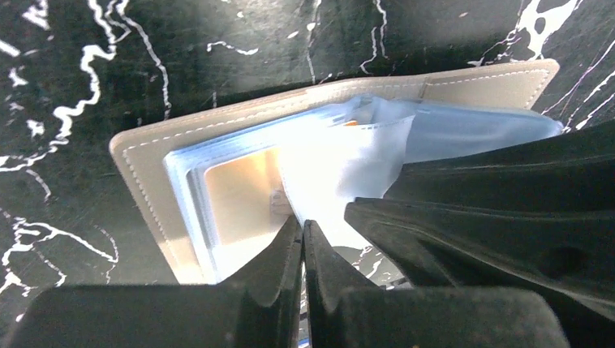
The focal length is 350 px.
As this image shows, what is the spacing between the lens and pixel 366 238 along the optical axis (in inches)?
5.26

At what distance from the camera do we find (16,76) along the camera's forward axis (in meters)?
0.076

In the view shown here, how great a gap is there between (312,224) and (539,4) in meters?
0.114

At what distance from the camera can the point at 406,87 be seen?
0.406ft

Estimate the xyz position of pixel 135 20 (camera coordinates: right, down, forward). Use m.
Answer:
(-0.038, -0.034, 0.078)

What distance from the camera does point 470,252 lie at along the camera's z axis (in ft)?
0.288

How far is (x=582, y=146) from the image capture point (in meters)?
0.089

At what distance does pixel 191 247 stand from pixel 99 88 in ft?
0.257

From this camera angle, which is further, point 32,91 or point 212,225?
point 212,225

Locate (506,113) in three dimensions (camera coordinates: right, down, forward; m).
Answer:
(0.071, -0.021, 0.124)

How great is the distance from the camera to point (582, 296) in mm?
64

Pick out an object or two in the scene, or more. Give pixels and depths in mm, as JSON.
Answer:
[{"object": "card", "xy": [242, 198], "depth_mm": 127}, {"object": "black marbled table", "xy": [50, 58], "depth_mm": 77}]

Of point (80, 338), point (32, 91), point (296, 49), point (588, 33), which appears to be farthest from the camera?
point (588, 33)

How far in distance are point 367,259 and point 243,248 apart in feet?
0.419

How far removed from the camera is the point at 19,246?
0.112 metres

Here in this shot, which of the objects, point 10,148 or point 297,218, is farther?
point 297,218

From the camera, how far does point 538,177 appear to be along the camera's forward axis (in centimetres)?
9.2

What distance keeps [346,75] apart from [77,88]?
75 mm
